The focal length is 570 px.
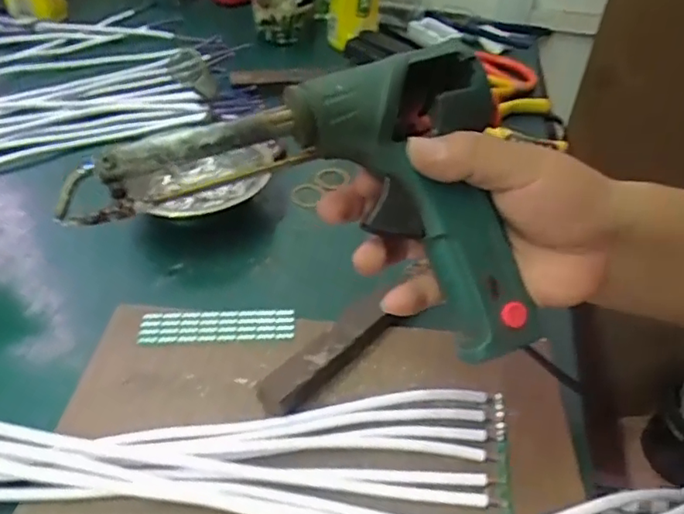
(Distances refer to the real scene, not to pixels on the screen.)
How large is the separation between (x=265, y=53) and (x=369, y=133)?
56.5cm

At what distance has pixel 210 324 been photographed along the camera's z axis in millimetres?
386

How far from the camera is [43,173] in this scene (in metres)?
0.51

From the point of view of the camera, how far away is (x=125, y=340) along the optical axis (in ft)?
1.22

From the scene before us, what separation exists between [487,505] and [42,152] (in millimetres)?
476

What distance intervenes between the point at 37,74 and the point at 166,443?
480 mm

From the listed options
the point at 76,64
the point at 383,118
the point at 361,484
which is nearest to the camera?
the point at 383,118

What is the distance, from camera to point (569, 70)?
2.481 ft

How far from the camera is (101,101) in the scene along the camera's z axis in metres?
0.57

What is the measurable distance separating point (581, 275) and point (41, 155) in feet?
1.57

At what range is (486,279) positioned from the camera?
0.26 m

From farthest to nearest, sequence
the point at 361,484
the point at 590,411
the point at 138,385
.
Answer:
the point at 590,411, the point at 138,385, the point at 361,484

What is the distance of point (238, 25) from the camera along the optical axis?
0.85 meters

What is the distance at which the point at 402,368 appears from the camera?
36.6 centimetres

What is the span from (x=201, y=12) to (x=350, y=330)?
0.69 metres

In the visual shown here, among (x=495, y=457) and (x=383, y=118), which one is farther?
(x=495, y=457)

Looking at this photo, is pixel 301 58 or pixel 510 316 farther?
pixel 301 58

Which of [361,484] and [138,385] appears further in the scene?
[138,385]

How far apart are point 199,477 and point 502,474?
0.544ft

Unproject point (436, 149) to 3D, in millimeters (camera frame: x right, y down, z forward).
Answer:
(40, -45, 237)

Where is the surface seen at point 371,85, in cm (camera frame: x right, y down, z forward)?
(1.3, -7.2, 23.9)

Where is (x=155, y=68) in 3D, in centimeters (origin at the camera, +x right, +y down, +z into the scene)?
(-20.0, -20.1, 60.4)

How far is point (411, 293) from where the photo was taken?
250 millimetres
